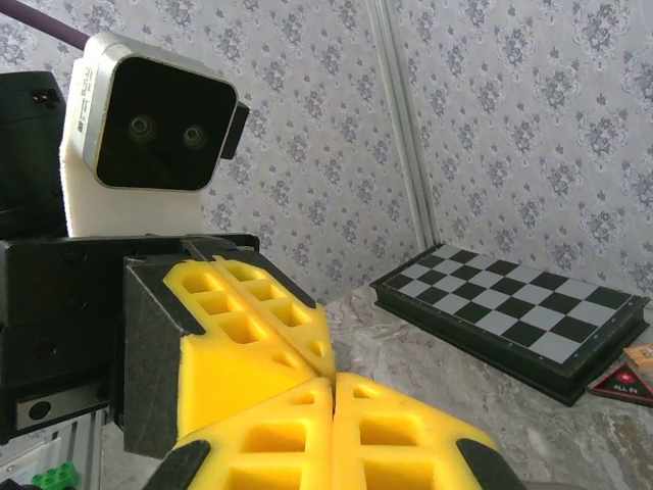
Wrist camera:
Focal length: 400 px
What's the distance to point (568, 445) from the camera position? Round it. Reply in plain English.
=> The distance from the camera to point (568, 445) is 16 in.
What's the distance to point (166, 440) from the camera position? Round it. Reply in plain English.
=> The distance from the camera to point (166, 440) is 4 in.
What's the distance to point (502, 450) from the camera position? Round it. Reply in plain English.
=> The distance from the camera to point (502, 450) is 16 in.
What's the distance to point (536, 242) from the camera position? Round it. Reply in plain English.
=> The distance from the camera to point (536, 242) is 27 in.
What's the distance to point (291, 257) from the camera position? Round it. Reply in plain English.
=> The distance from the camera to point (291, 257) is 31 in.
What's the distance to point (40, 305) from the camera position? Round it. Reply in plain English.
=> The distance from the camera to point (40, 305) is 5 in.
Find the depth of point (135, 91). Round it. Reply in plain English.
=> Point (135, 91) sits 5 in from the camera.
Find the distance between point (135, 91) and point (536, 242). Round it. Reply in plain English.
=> The actual distance between point (135, 91) and point (536, 242) is close to 27 in.
